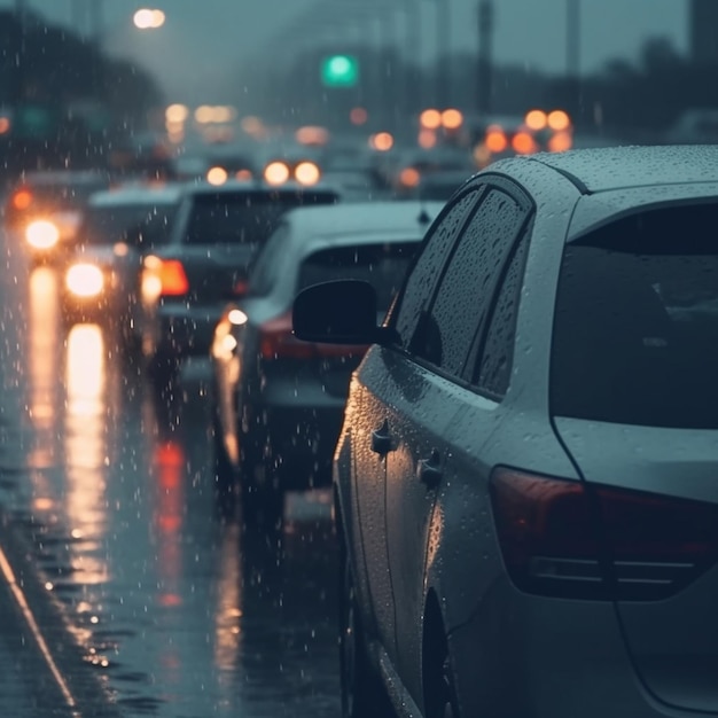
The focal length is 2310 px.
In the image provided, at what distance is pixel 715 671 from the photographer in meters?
3.76

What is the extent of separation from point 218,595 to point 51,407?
25.0ft

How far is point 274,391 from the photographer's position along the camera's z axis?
994 centimetres

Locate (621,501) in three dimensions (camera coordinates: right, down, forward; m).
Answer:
(0.43, 0.24, 3.80)

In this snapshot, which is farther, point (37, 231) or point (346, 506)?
point (37, 231)

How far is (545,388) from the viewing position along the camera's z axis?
13.3 feet

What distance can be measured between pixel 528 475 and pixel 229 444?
7.20 metres

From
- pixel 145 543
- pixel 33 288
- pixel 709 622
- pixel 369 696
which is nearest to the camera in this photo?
pixel 709 622

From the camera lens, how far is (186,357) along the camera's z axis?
54.7 ft

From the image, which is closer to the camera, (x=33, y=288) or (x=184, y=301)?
(x=184, y=301)

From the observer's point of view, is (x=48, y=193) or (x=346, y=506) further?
(x=48, y=193)

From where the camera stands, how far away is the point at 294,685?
731 centimetres

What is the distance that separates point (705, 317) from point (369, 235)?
6.05m

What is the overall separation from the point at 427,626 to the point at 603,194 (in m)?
0.93

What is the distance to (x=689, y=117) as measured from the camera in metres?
74.9

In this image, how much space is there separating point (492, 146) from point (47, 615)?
216ft

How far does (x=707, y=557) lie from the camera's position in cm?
375

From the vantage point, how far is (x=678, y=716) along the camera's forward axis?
3758 millimetres

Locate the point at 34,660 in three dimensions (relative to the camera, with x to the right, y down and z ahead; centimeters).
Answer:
(-108, 100, 767)

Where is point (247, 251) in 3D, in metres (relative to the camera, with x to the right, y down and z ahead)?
(-0.75, -0.72, 15.46)

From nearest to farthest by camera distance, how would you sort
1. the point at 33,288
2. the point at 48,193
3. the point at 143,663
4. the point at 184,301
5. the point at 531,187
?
the point at 531,187 → the point at 143,663 → the point at 184,301 → the point at 33,288 → the point at 48,193

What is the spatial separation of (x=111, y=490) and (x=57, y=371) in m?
7.52

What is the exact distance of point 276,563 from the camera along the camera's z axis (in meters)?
9.75
